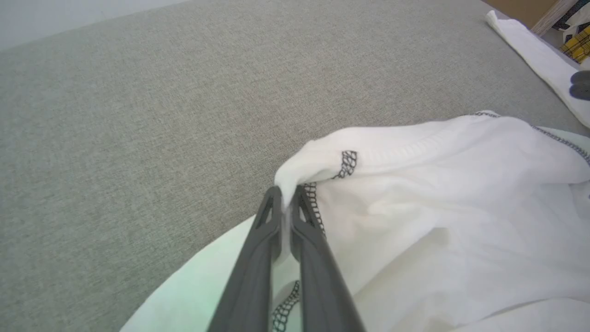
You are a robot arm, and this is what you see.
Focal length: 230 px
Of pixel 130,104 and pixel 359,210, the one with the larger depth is pixel 130,104.
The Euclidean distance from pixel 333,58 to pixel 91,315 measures 25.5 cm.
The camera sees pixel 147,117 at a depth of 16.7 cm.
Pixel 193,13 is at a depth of 25.0 cm.
